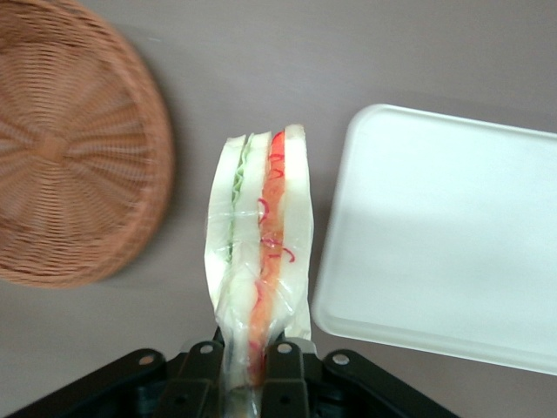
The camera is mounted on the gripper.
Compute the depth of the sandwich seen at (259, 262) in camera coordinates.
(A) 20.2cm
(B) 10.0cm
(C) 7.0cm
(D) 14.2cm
(D) 14.2cm

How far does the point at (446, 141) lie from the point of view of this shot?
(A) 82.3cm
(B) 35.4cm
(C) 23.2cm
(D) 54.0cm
(B) 35.4cm

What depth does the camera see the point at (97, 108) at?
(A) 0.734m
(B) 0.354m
(B) 0.354m

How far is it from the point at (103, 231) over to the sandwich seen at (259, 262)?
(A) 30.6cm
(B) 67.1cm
(A) 30.6cm

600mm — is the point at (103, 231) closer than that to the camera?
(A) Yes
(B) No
(A) Yes

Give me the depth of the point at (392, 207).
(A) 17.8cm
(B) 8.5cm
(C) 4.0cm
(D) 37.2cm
(D) 37.2cm

